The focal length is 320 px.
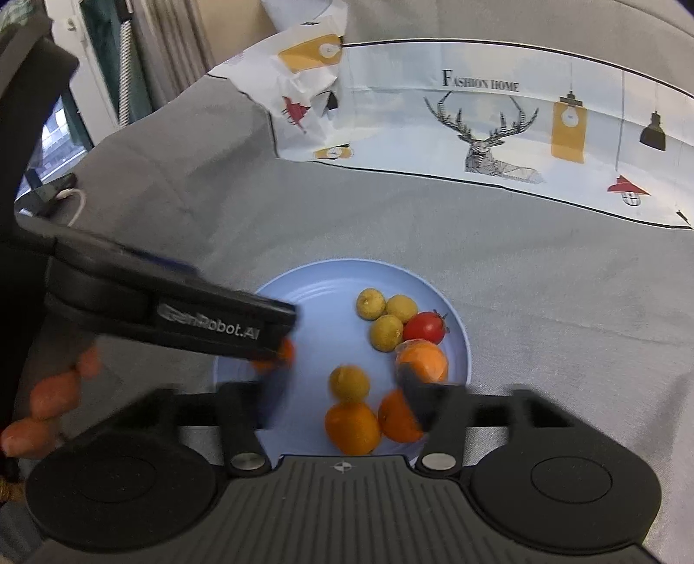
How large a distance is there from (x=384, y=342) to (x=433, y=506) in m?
0.204

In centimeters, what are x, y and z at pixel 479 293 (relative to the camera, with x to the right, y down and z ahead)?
(12.4, 0.2, 28.3)

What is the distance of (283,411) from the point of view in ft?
0.751

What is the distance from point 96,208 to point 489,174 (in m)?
0.485

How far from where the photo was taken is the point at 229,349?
0.342ft

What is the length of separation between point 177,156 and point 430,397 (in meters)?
0.363

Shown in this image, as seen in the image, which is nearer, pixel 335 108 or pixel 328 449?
pixel 328 449

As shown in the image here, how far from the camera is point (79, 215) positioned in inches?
7.70

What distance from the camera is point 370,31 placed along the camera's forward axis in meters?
0.416

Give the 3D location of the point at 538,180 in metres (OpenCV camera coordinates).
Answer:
(0.279, -0.159, 0.388)

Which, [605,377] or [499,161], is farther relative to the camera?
[499,161]

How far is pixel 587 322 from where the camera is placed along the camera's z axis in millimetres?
239

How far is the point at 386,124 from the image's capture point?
52.0 centimetres

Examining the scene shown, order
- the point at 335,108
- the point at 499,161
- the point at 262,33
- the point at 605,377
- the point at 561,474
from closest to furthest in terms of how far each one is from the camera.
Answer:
1. the point at 561,474
2. the point at 605,377
3. the point at 499,161
4. the point at 335,108
5. the point at 262,33

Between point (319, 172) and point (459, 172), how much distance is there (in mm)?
203

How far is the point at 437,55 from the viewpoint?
407 millimetres

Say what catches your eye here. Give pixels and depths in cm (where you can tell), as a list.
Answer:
- wrapped orange (423, 360): 21.4 cm
- yellow-brown fruit (349, 382)
- small red tomato (424, 327): 23.8 cm
- light blue plate (312, 286): 29.9 cm

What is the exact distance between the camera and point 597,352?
0.714ft
